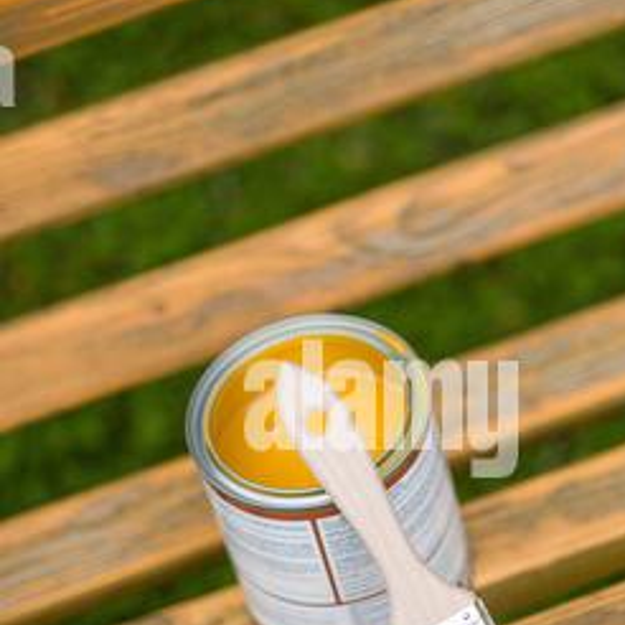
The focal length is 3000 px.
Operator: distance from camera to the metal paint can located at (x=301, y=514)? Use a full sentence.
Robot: Relative to the camera, the metal paint can located at (x=301, y=514) sits at a depth of 121 cm.
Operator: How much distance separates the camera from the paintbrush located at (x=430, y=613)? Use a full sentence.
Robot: The paintbrush located at (x=430, y=613) appears at a camera distance of 121 cm.
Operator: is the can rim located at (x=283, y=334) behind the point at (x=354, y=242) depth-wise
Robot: No.
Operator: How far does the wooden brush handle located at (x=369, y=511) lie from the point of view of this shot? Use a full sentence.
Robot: From the viewpoint of this photo, the wooden brush handle located at (x=369, y=511) is 120 cm away.
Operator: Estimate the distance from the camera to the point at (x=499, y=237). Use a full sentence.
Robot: As far as I can tell, the point at (x=499, y=237) is 148 cm from the camera.
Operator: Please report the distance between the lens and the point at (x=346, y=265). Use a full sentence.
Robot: Looking through the camera, the point at (x=346, y=265) is about 148 cm away.
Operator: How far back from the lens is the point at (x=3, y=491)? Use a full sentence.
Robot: From where the picture was taken, the point at (x=3, y=491) is about 162 cm away.
